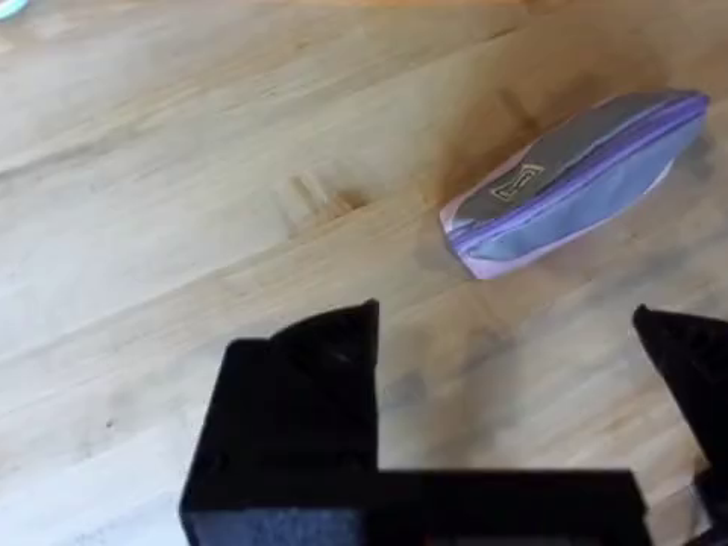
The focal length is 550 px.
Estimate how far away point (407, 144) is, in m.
0.455
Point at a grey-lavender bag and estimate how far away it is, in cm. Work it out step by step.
Location: (595, 164)
Edge pixels: (452, 248), (707, 102)
Span in the image = √((707 − 452)² + (248 − 102)²) = 294 px
Physical span ≈ 20.9 cm
Depth = focal length × physical span / span in the image = 550 × 20.9 / 294 = 39.1 cm
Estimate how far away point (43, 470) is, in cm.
39.6
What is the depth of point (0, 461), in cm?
39.4
